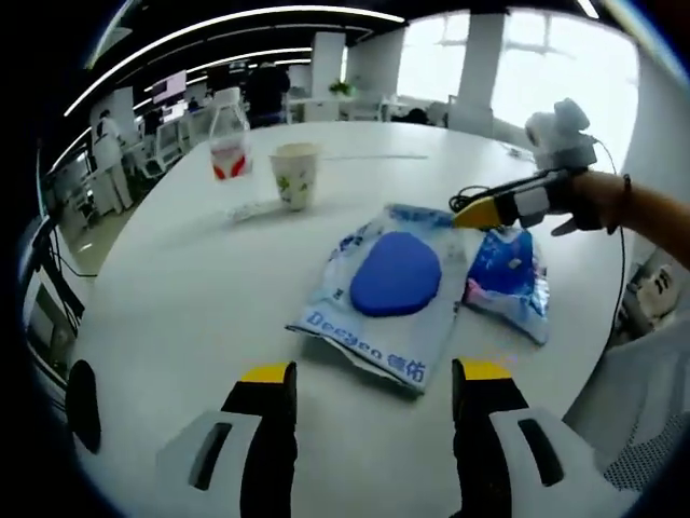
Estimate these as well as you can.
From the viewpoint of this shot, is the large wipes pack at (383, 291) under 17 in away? Yes
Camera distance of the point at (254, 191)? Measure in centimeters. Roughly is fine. The camera is 34 cm from the point at (254, 191).
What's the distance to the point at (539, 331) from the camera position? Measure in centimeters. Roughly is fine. Approximately 17 cm.
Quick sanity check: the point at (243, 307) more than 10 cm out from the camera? Yes
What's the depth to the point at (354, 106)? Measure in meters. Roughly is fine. Looks like 2.66 m.
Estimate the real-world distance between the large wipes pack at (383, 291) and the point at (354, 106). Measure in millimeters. They're about 3355 mm apart.
